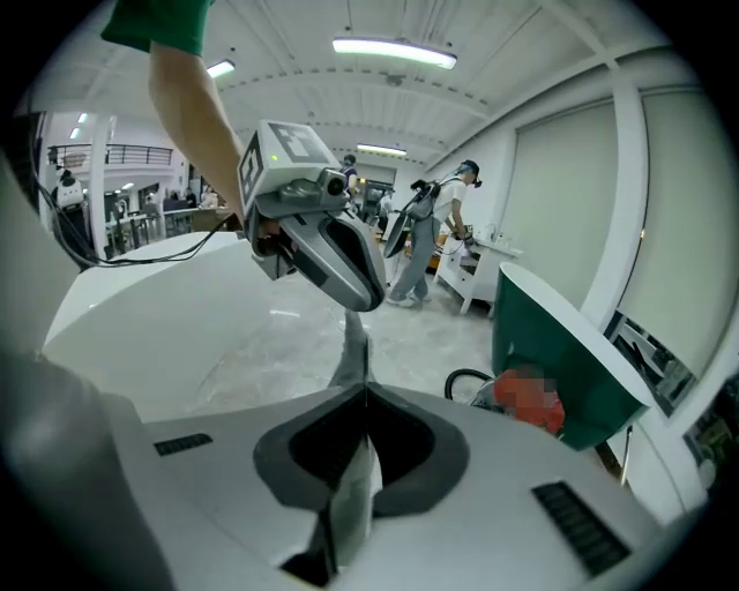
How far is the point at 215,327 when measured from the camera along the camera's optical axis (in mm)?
715

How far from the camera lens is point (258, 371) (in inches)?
30.28

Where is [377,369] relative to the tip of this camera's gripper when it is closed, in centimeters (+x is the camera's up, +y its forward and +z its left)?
(-34.6, 82.6, -5.1)

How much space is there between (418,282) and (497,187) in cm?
183.1

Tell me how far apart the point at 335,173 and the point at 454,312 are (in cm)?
189.3

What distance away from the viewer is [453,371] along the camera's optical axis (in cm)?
99.0

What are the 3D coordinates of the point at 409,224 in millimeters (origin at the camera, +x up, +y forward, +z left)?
(651, 1448, -354)

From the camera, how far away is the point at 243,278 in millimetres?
911

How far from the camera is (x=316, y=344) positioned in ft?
3.396

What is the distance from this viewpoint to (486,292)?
66.12 inches

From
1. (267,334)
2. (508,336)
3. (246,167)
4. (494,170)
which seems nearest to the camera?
(246,167)

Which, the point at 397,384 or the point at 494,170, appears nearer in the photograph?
the point at 397,384

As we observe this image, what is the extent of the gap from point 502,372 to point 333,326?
1201 millimetres

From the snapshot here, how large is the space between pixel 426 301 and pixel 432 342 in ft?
2.385

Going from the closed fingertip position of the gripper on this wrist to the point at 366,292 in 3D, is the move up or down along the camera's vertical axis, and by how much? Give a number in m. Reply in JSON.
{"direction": "up", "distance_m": 0.058}

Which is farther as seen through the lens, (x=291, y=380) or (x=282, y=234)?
(x=291, y=380)

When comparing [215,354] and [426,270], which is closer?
[215,354]

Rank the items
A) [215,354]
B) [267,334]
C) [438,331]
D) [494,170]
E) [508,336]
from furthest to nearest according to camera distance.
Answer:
1. [494,170]
2. [438,331]
3. [267,334]
4. [508,336]
5. [215,354]

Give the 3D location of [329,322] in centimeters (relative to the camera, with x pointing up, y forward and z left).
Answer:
(-17.8, 125.9, 28.9)

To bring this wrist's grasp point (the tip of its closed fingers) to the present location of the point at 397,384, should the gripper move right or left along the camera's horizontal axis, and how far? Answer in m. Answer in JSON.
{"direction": "right", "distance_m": 0.157}

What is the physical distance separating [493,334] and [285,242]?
1336 mm

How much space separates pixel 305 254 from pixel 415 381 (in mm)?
954

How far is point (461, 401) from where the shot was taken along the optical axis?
79.3 centimetres

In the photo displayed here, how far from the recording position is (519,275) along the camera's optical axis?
1.116 metres

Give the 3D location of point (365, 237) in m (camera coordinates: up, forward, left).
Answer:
(0.062, 0.170, 0.004)

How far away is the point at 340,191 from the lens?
0.504 ft

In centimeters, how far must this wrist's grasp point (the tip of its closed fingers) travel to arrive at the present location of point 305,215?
14.0
